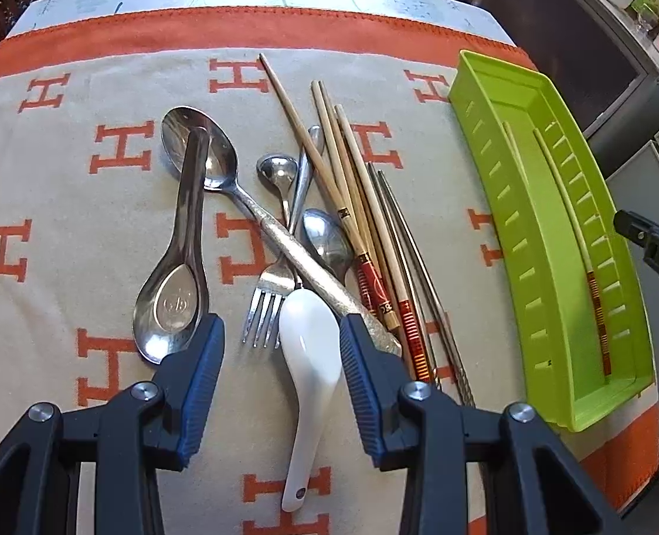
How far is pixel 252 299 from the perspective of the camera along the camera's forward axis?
0.639ft

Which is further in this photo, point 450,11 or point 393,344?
point 450,11

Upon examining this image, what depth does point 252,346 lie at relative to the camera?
18.7 cm

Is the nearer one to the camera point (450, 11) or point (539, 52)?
point (450, 11)

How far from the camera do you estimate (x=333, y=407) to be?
0.609ft

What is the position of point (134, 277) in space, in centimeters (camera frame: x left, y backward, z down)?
(10.9, -18.3, 0.8)

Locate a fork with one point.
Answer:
[270, 302]

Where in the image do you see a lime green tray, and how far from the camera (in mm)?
(510, 184), 227 mm

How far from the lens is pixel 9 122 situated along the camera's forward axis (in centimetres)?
19.0

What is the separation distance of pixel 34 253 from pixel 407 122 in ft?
0.94

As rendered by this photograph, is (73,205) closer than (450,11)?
Yes

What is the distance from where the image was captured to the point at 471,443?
0.07m

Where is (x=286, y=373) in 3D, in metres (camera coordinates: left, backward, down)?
(0.021, -0.187, 0.057)

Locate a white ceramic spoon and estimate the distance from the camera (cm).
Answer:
[306,355], 16.8 cm

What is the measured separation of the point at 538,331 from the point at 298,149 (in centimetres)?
20.3

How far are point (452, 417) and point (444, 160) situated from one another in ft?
0.75

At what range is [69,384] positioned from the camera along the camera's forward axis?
0.15 metres

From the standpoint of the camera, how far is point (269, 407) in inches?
7.02

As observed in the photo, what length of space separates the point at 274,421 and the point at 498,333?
152 millimetres

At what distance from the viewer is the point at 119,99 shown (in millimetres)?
219
